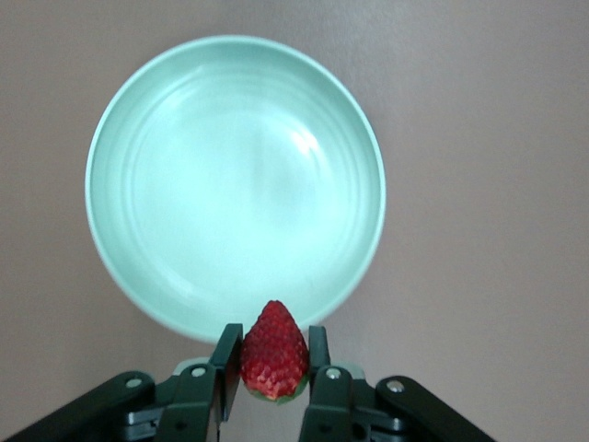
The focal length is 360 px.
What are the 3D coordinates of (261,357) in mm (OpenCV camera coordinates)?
(-13, 50, 133)

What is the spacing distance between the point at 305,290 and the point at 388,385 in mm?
144

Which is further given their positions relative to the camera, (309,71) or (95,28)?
(95,28)

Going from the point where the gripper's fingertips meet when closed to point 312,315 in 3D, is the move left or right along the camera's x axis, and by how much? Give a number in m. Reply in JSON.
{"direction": "right", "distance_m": 0.021}

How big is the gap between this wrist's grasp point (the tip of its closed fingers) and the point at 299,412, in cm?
14.0

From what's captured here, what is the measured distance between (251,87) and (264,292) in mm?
142

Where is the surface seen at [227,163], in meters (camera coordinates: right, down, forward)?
(-0.049, -0.043, 0.250)

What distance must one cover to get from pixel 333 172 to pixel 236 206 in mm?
72

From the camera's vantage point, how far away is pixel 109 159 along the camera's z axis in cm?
24.3

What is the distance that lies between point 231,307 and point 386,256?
11.7 centimetres

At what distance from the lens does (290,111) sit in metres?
0.24

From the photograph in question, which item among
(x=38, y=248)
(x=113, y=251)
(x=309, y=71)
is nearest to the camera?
(x=309, y=71)

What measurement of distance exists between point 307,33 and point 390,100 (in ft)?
0.24

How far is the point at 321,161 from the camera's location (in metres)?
0.24

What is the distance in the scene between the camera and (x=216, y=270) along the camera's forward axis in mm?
259

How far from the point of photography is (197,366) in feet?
0.40

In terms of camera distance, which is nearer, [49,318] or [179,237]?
[179,237]

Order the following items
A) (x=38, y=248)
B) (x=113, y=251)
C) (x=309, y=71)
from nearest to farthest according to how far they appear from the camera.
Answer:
(x=309, y=71), (x=113, y=251), (x=38, y=248)

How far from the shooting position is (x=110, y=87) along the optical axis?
253 mm

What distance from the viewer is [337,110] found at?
0.761 feet

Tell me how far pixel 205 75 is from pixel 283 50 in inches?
2.19

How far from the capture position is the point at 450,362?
263 millimetres

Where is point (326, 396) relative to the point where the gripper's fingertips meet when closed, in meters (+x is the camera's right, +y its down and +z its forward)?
(0.019, -0.012, -0.061)

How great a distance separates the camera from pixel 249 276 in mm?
258

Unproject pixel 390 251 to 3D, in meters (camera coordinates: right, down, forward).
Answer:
(0.067, 0.019, 0.255)

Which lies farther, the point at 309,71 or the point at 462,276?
the point at 462,276

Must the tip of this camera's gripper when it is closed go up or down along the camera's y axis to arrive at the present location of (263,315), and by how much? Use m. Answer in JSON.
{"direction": "up", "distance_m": 0.024}
